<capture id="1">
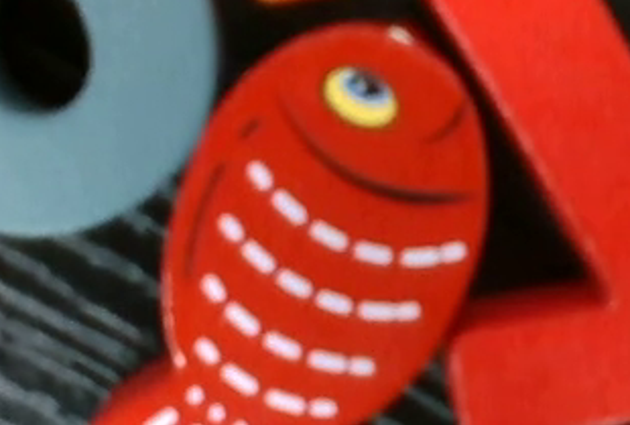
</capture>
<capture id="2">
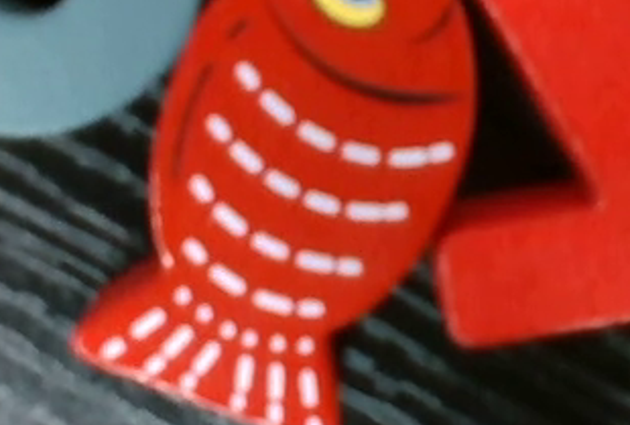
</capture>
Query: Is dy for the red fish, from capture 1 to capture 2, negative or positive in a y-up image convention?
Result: Positive.
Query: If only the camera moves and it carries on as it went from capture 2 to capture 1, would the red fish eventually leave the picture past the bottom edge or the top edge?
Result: The bottom edge.
